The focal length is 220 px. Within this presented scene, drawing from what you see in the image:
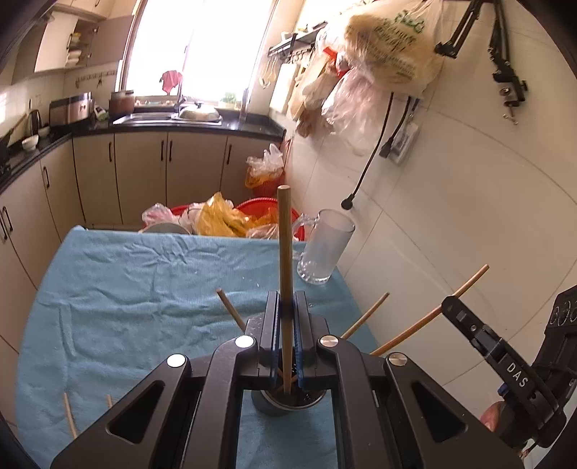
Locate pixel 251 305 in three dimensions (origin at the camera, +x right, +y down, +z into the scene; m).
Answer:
(-0.064, 0.120, 0.392)

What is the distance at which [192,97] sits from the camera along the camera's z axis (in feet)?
4.417

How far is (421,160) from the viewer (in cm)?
42.5

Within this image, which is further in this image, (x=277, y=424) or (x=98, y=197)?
(x=98, y=197)

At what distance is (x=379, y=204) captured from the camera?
22.14 inches

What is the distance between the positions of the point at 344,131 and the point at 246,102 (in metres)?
1.302

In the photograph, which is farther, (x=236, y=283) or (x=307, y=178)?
(x=307, y=178)

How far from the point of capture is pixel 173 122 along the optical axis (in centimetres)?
108.0

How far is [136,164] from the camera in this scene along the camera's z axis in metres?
1.095

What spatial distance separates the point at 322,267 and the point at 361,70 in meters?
0.480

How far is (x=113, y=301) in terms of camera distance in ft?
0.979

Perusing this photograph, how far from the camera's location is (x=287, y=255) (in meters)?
0.104

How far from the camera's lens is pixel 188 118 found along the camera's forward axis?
1.168 m

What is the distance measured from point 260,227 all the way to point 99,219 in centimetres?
133.6

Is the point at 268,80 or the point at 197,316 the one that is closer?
the point at 197,316

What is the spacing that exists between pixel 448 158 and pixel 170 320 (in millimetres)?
621

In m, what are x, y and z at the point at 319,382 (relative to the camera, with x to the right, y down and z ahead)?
(0.011, 0.048, 0.063)

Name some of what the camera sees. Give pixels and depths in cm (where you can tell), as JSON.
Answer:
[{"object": "dark utensil holder", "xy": [285, 406], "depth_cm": 19.2}, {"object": "wooden chopstick", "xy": [284, 253], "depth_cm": 10.3}, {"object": "glass mug", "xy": [325, 249]}, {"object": "blue towel", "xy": [126, 289], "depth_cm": 32.9}]
